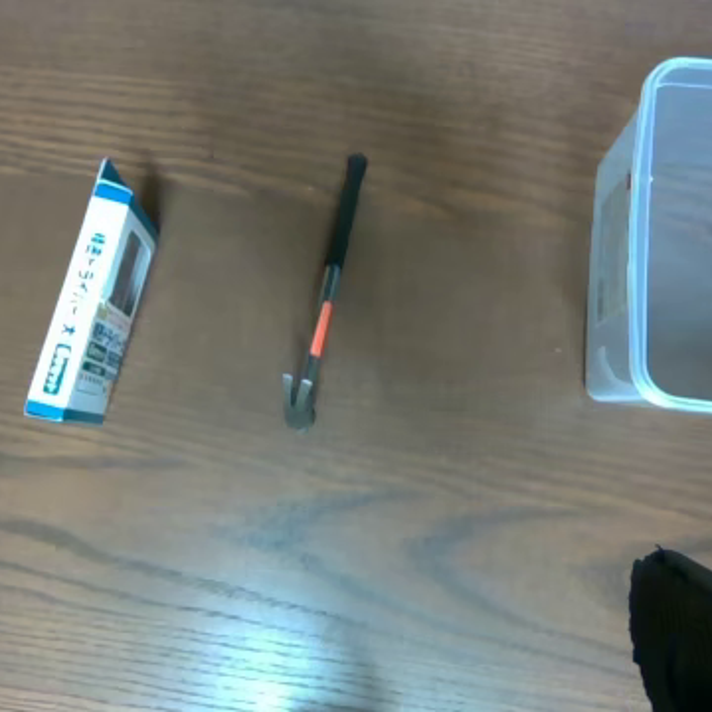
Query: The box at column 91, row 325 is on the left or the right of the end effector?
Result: Left
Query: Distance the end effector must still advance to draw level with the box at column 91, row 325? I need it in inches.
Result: 9.8 in
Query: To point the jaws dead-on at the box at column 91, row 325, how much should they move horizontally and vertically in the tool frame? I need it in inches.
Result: 4.7 in left, 2.6 in down
